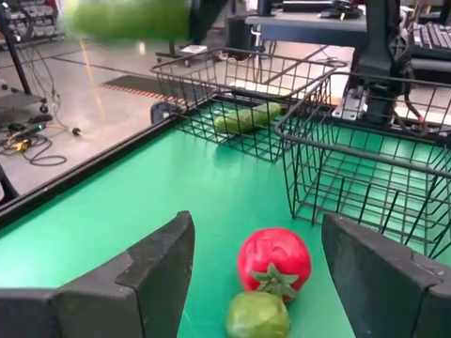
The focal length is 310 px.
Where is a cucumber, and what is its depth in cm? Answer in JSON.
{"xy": [236, 123], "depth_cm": 56.8}
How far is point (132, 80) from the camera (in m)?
3.904
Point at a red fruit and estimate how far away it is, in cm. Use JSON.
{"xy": [273, 257], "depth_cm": 26.3}
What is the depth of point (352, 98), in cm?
62.8
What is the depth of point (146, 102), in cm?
325.5
